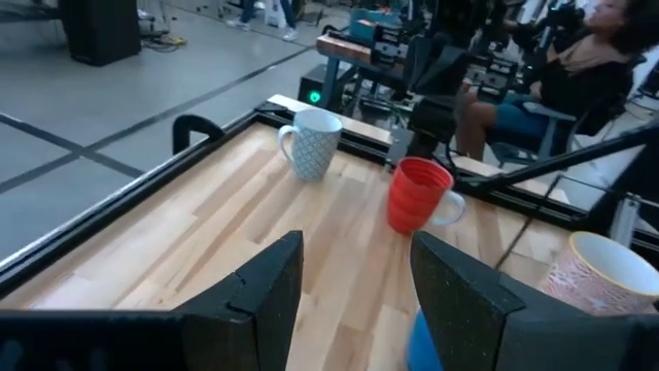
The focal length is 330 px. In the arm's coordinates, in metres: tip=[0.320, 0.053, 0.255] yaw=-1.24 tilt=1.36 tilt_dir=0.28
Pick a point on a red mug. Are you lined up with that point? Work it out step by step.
Red mug: at (408, 190)
Where the gripper would land if lowered straight down: below the image
Offset right in the image ~ 0.135 m
Offset up in the image ~ 0.327 m
Image right, in the arm's axes = (cos(yaw), sin(yaw)) = (cos(-1.24), sin(-1.24)) = (0.325, -0.946)
Image up, in the arm's axes = (-sin(yaw), cos(yaw)) = (0.946, 0.325)
Move = offset right * image right + offset up * image up = 0.135 * (0.325, -0.946) + 0.327 * (0.946, 0.325) = (0.353, -0.021) m
Goal = tip + move = (0.320, 0.053) + (0.353, -0.021) = (0.673, 0.032) m
Length of the move = sqrt(0.353**2 + (-0.021)**2) = 0.354 m
Lined up (within 0.02 m)? 0.354 >= 0.02, so no
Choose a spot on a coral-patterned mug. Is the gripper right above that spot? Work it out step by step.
Coral-patterned mug: at (600, 277)
Where the gripper would land if lowered straight down: below the image
Offset right in the image ~ 0.281 m
Offset up in the image ~ 0.143 m
Image right, in the arm's axes = (cos(yaw), sin(yaw)) = (cos(-1.24), sin(-1.24)) = (0.325, -0.946)
Image up, in the arm's axes = (-sin(yaw), cos(yaw)) = (0.946, 0.325)
Move = offset right * image right + offset up * image up = 0.281 * (0.325, -0.946) + 0.143 * (0.946, 0.325) = (0.227, -0.219) m
Goal = tip + move = (0.320, 0.053) + (0.227, -0.219) = (0.547, -0.166) m
Length of the move = sqrt(0.227**2 + (-0.219)**2) = 0.315 m
Lined up (within 0.02 m)? 0.315 >= 0.02, so no
